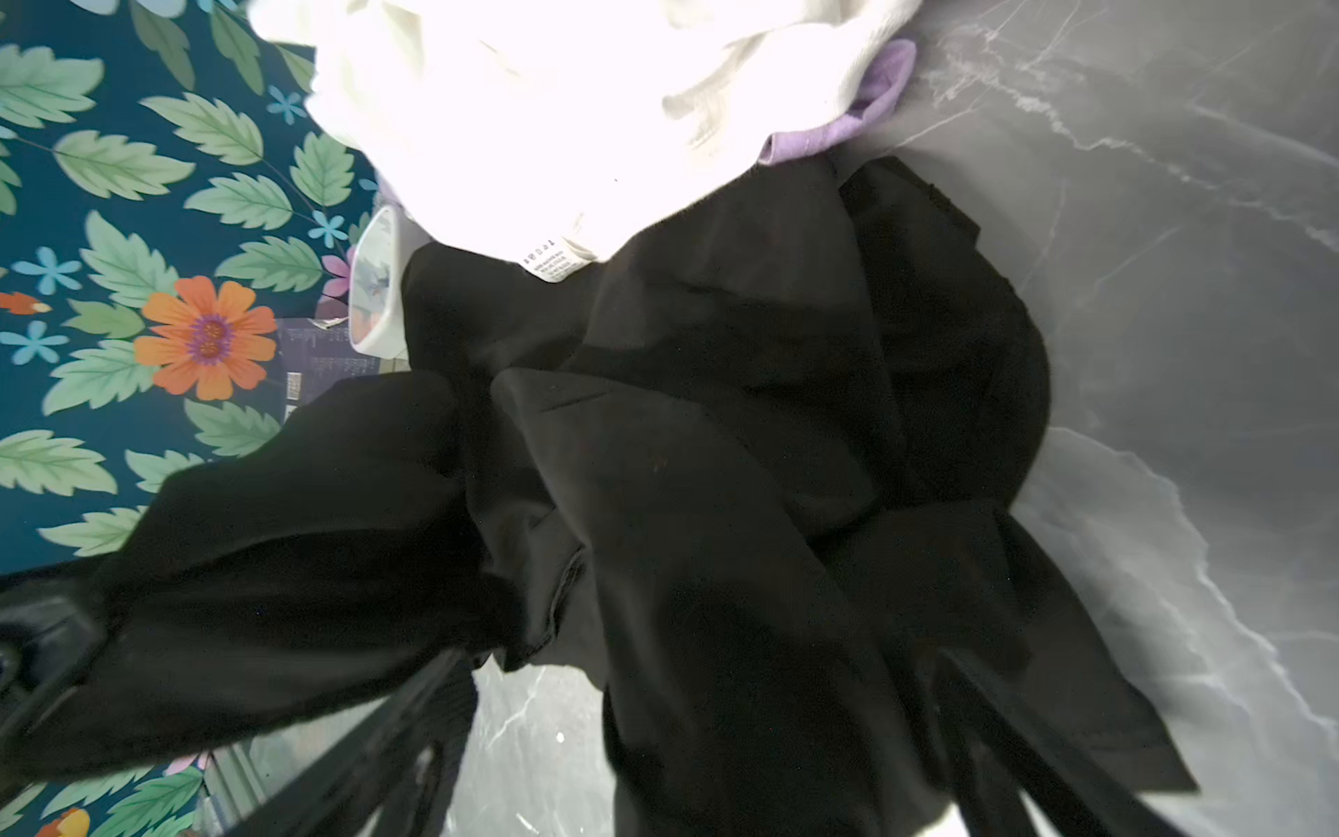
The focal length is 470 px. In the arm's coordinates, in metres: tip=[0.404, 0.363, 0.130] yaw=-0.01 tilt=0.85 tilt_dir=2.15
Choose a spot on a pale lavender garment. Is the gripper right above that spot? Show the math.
Pale lavender garment: pixel (858, 119)
Going straight down, the gripper lands at: (701, 668)
Offset right in the image ≈ 0.029 m
Offset up in the image ≈ 0.159 m
Image right, in the arm's axes = (cos(yaw), sin(yaw)) = (cos(-0.01), sin(-0.01)) = (1.000, -0.010)
Image up, in the arm's axes = (-sin(yaw), cos(yaw)) = (0.010, 1.000)
Move = offset right × image right + offset up × image up = 0.029 × (1.000, -0.010) + 0.159 × (0.010, 1.000) = (0.031, 0.159) m
Goal = tip + move = (0.404, 0.363) + (0.031, 0.159) = (0.435, 0.522) m
Length of the move = √(0.031² + 0.159²) = 0.162 m
Lined up (within 0.02 m)? 0.162 ≥ 0.02, so no
